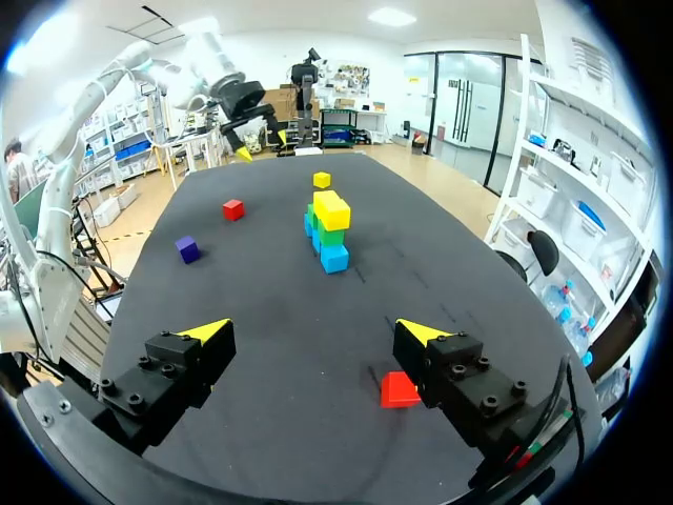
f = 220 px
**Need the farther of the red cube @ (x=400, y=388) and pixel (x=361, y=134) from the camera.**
Probably pixel (x=361, y=134).

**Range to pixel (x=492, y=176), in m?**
2.672 meters.

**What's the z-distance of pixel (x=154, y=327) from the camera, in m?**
Depth: 0.214 meters.

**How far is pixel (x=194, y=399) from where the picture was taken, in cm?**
Close to 5.4 centimeters.

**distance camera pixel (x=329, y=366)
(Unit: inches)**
7.9 inches, roughly.

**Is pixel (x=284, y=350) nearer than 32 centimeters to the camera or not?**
yes

